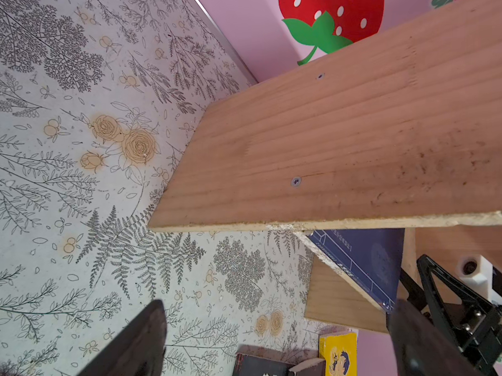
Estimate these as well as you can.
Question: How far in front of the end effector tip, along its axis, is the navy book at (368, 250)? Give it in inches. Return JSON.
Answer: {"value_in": 6.4}

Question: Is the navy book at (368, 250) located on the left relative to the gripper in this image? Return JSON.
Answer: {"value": false}

